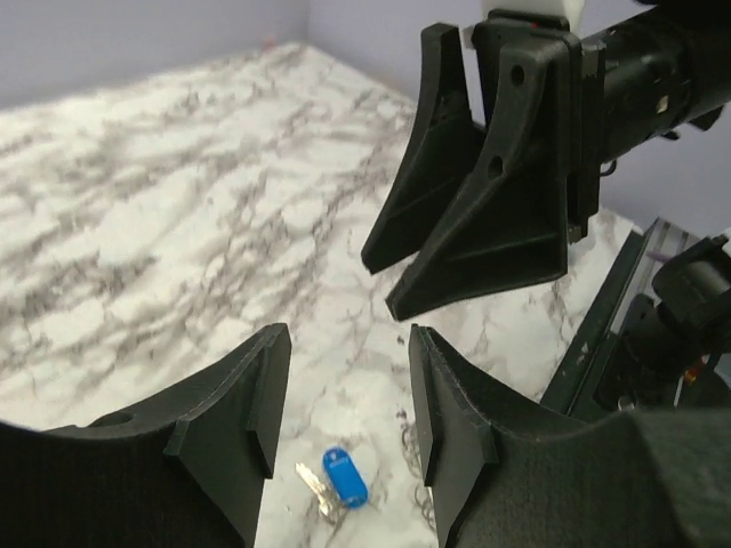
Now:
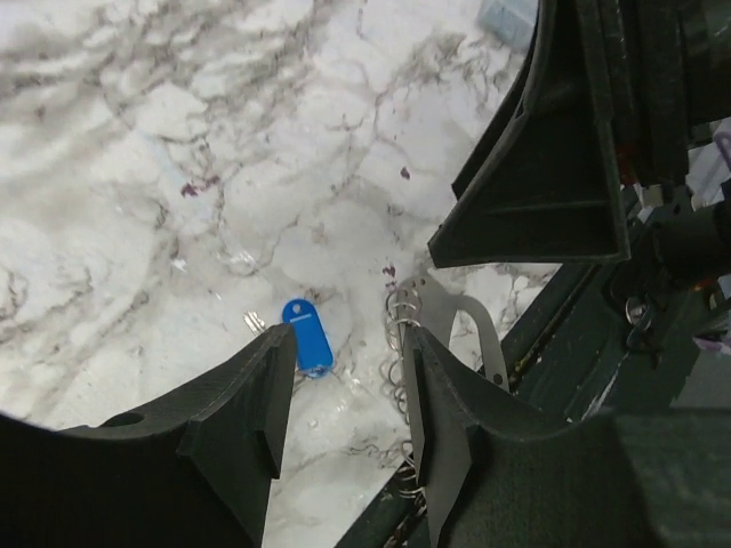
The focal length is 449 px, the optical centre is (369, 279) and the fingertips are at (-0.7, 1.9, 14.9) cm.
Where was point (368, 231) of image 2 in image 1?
[379, 387]
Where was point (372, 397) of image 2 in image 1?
[406, 520]
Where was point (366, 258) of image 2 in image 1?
[381, 408]
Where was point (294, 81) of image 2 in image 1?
[309, 296]
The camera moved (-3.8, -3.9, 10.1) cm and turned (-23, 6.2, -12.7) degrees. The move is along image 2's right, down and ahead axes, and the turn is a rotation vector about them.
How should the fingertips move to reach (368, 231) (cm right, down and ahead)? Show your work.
In image 1: (379, 387)
Lens distortion: small
Without the rotation = (379, 387) rotated by (23, -6.2, 12.7) degrees = (327, 200)
Parallax in x = 327 - 368 = -41 px
Pixels from centre = 327 - 369 = -42 px
Depth = (focal length * move right - pixels from centre * move ahead) / parallax = (449 * (-3.8) - (-42) * 10.1) / (-41) = (-1706.2 - (-424.2)) / (-41) = -1282 / (-41) = 31.3 cm
Right of the camera = (x - centre x) * depth / focal length = (368 - 369) * 31.3 / 449 = -0.1 cm
Down from the camera = (y - centre y) * depth / focal length = (231 - 279) * 31.3 / 449 = -3.3 cm
Offset = (right, down, depth) - fingertips = (-0.1, -3.3, 31.3) - (-0.7, 1.9, 14.9) = (0.6, -5.2, 16.4) cm
Between the fingers? no
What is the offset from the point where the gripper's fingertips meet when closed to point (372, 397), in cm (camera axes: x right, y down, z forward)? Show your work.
In image 1: (406, 520)
Lens distortion: small
Without the rotation = (406, 520) rotated by (23, -6.2, 12.7) degrees = (327, 318)
Parallax in y = 318 - 397 = -79 px
Pixels from centre = 318 - 279 = 39 px
Depth = (focal length * move down - pixels from centre * move ahead) / parallax = (449 * (-3.9) - 39 * 10.1) / (-79) = (-1751.1 - 393.9) / (-79) = -2145 / (-79) = 27.2 cm
Right of the camera = (x - centre x) * depth / focal length = (372 - 369) * 27.2 / 449 = 0.2 cm
Down from the camera = (y - centre y) * depth / focal length = (397 - 279) * 27.2 / 449 = 7.1 cm
Offset = (right, down, depth) - fingertips = (0.2, 7.1, 27.2) - (-0.7, 1.9, 14.9) = (0.9, 5.2, 12.3) cm
Between the fingers? no
